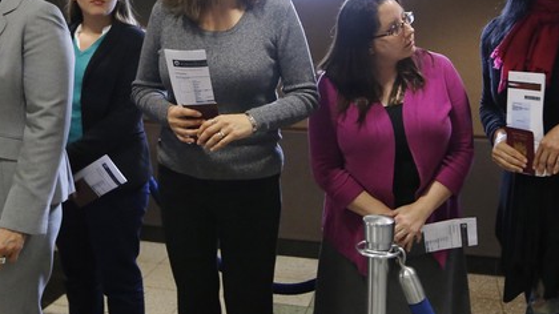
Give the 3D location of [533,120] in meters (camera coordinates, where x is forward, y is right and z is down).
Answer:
(1.63, 0.60, -0.09)

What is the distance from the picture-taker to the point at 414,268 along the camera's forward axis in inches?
76.8

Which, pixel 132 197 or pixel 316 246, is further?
pixel 316 246

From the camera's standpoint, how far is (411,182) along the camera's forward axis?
6.31ft

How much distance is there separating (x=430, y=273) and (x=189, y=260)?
690mm

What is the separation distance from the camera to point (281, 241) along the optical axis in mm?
4331

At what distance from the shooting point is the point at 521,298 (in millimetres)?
3520

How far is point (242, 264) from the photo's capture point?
1861 millimetres

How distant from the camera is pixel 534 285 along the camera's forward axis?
1864 mm

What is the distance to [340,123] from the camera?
6.32 feet

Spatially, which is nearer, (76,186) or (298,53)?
(298,53)

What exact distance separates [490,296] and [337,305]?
185 centimetres

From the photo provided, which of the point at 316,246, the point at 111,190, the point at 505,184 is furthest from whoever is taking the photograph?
the point at 316,246

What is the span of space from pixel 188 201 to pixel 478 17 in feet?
8.43

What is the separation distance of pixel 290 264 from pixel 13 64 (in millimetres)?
2715

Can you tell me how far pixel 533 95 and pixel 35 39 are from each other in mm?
1203

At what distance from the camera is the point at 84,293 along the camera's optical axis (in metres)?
2.53

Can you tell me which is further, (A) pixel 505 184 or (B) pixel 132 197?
(B) pixel 132 197

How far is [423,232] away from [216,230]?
0.57 metres

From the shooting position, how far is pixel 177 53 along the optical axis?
1.61 meters

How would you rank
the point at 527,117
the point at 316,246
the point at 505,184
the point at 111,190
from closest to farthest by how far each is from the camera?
the point at 527,117 → the point at 505,184 → the point at 111,190 → the point at 316,246

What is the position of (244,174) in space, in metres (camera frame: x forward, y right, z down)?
(1.80, -0.09, 0.05)

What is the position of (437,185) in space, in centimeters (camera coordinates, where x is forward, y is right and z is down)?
(188, 43, 8)
